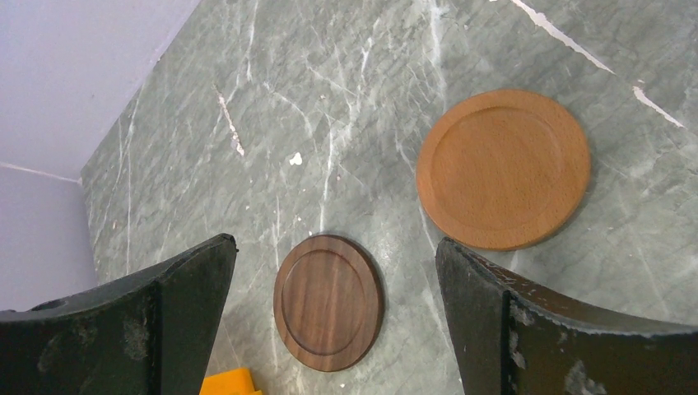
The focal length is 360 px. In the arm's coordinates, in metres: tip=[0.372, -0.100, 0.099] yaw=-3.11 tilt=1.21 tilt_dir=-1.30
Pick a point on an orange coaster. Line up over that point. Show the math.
Orange coaster: pixel (504, 162)
Spot straight below the gripper: (413, 257)
Gap right in the image ~ 0.060 m
Gap up in the image ~ 0.048 m
Image right, in the arm's axes = (cos(yaw), sin(yaw)) = (cos(-3.11), sin(-3.11)) = (-1.000, -0.032)
Image up, in the arm's axes = (-sin(yaw), cos(yaw)) = (0.032, -1.000)
Move = gap right * image right + gap up * image up = 0.060 * (-1.000, -0.032) + 0.048 * (0.032, -1.000) = (-0.058, -0.050) m
Target = tip + move = (0.372, -0.100) + (-0.058, -0.050) = (0.314, -0.150) m
Distance to move = sqrt((-0.058)**2 + (-0.050)**2) = 0.077 m
Lined up before moving (within 0.02 m)? 0.077 >= 0.02, so no
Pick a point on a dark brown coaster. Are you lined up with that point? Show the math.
Dark brown coaster: pixel (328, 294)
Spot straight below the gripper: (413, 257)
Gap right in the image ~ -0.060 m
Gap up in the image ~ -0.022 m
Image right, in the arm's axes = (cos(yaw), sin(yaw)) = (cos(-3.11), sin(-3.11)) = (-1.000, -0.032)
Image up, in the arm's axes = (-sin(yaw), cos(yaw)) = (0.032, -1.000)
Move = gap right * image right + gap up * image up = -0.060 * (-1.000, -0.032) + (-0.022) * (0.032, -1.000) = (0.059, 0.024) m
Target = tip + move = (0.372, -0.100) + (0.059, 0.024) = (0.431, -0.076) m
Distance to move = sqrt(0.059**2 + 0.024**2) = 0.064 m
Lined up (within 0.02 m)? 0.064 >= 0.02, so no
